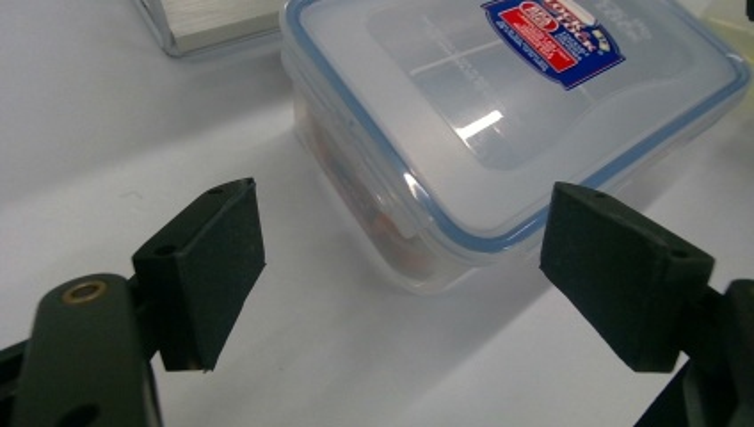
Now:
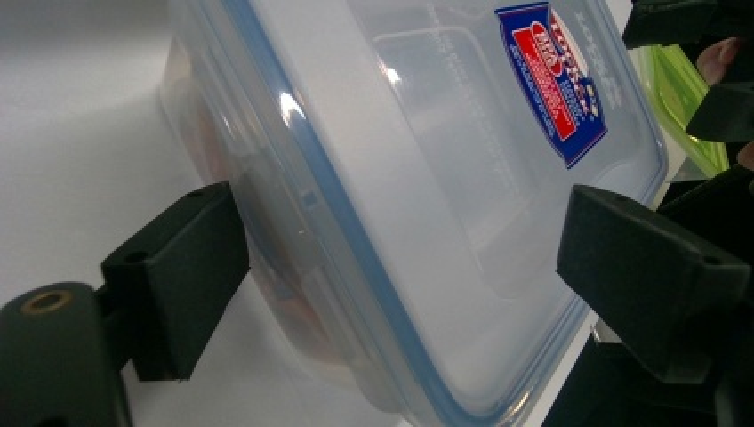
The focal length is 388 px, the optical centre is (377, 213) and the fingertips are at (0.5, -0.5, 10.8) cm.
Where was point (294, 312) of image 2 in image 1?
[379, 229]
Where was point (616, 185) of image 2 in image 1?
[646, 102]
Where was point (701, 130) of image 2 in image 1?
out of view
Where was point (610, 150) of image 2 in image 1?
[634, 73]
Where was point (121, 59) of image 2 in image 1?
[274, 113]
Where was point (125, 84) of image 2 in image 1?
[278, 126]
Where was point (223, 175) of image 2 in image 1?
[327, 154]
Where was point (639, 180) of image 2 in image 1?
[695, 93]
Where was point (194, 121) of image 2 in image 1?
[311, 130]
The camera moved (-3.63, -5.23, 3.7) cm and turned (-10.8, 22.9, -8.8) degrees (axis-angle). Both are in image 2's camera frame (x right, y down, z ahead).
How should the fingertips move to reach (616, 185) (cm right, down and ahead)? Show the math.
Match in image 1: (646, 102)
Lens distortion: small
Corrected for the turn = (646, 102) rotated by (10.8, -22.9, 8.8) degrees = (484, 72)
Parallax in x = 484 − 616 = -132 px
Pixels from centre = 484 − 377 = 107 px
Depth = (focal length × move right − pixels from centre × move ahead) / parallax = (388 × (-3.63) − 107 × 3.7) / (-132) = (-1408.44 − 395.9) / (-132) = -1804.34 / (-132) = 13.7 cm
Right of the camera = (x − centre x) × depth / focal length = (616 − 377) × 13.7 / 388 = 8.4 cm
Down from the camera = (y − centre y) × depth / focal length = (185 − 213) × 13.7 / 388 = -1.0 cm
From the fingertips = (right, down, depth) − fingertips = (8.4, -1.0, 13.7) − (0.5, -0.5, 10.8) = (7.9, -0.5, 2.9) cm
Would the fingertips close on that exact spot? no
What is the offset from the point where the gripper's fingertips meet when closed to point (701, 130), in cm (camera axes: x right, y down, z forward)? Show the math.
Match in image 1: out of view, so can't triangulate
Estimated depth ≈ 17.0 cm
Right of the camera ≈ 14.4 cm
Down from the camera ≈ -3.7 cm
From the fingertips = (right, down, depth) − fingertips = (14.4, -3.7, 17.0) − (0.5, -0.5, 10.8) = (13.9, -3.2, 6.2) cm
Would the fingertips close on that exact spot? no
